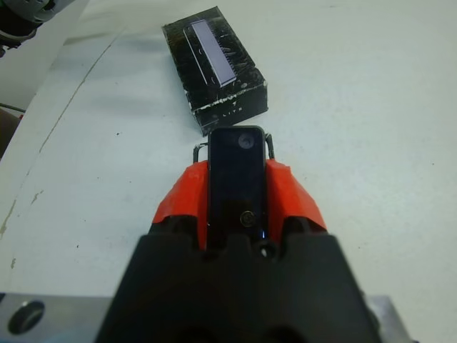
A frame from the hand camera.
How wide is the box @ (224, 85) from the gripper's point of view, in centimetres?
Width-wise, the box @ (224, 85) comes in at 5.0 cm.
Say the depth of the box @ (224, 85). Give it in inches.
From the lens, the box @ (224, 85) is about 5.5 in away.
